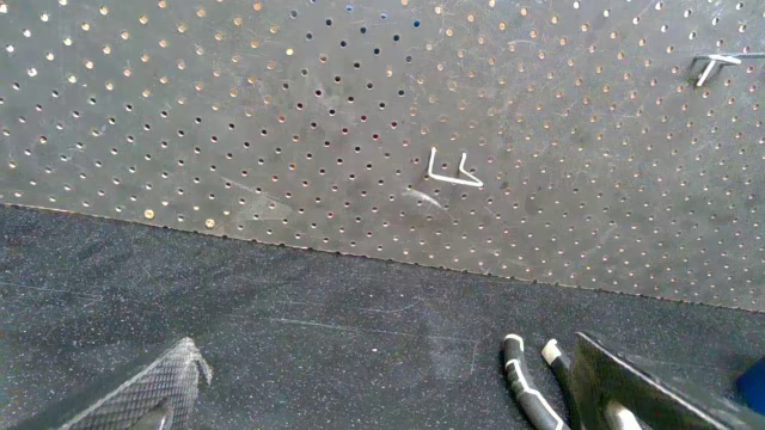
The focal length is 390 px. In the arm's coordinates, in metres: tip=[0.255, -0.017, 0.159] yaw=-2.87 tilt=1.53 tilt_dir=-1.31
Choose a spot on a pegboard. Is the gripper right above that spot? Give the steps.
Pegboard: at (240, 120)
Going straight down, the gripper lands: below the picture
Error right in the picture ~ -0.118 m
Error up in the picture ~ 0.236 m
Picture right, in the arm's axes = (cos(yaw), sin(yaw)) = (cos(-2.87), sin(-2.87)) = (-0.963, -0.268)
Picture up, in the arm's axes = (-sin(yaw), cos(yaw)) = (0.268, -0.963)
Move = error right * picture right + error up * picture up = -0.118 * (-0.963, -0.268) + 0.236 * (0.268, -0.963) = (0.177, -0.196) m
Goal = tip + move = (0.255, -0.017) + (0.177, -0.196) = (0.432, -0.213) m
Length of the move = sqrt(0.177**2 + (-0.196)**2) = 0.264 m
Lined up (within 0.02 m)? 0.264 >= 0.02, so no
